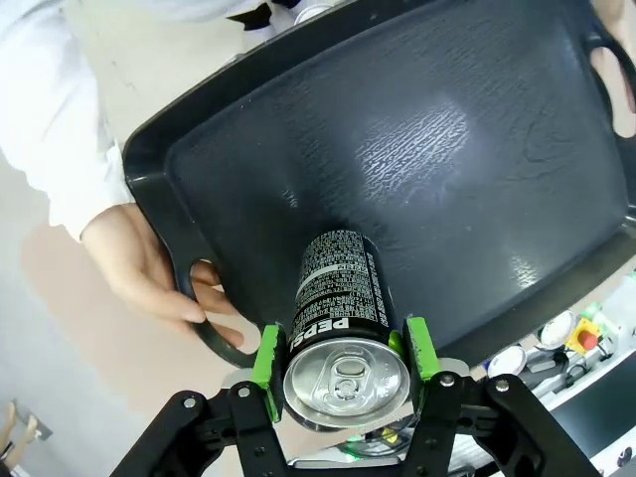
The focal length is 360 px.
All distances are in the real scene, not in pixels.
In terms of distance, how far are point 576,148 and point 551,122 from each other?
0.037 meters

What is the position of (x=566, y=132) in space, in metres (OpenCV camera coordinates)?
(0.207, -0.092, 0.239)

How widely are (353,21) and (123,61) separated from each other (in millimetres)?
1196

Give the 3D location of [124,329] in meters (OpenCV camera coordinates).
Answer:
(-0.306, 0.137, 0.506)

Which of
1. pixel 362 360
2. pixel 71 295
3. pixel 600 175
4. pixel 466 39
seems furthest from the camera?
pixel 71 295

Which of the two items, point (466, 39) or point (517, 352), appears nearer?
point (466, 39)

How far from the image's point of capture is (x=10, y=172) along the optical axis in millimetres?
1235

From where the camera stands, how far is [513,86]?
228mm

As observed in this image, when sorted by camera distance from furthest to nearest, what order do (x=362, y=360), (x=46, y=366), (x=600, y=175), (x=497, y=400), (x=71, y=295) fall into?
(x=46, y=366) → (x=71, y=295) → (x=600, y=175) → (x=362, y=360) → (x=497, y=400)

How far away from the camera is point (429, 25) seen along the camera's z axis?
0.214m

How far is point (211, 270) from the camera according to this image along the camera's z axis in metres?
0.276

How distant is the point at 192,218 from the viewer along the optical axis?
261mm

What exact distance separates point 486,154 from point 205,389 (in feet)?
1.725

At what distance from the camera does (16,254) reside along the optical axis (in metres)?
1.425

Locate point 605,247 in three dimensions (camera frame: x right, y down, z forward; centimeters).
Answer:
(27.5, 0.5, 26.5)

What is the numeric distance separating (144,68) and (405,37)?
1.139 meters

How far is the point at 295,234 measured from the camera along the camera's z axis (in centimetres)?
26.8

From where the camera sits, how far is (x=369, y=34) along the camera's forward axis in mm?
218

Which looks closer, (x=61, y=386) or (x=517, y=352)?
(x=517, y=352)

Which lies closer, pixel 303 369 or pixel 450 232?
pixel 303 369

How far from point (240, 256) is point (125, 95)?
1.119 m

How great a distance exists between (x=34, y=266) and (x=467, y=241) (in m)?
0.633

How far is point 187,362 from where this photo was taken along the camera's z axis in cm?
52.3
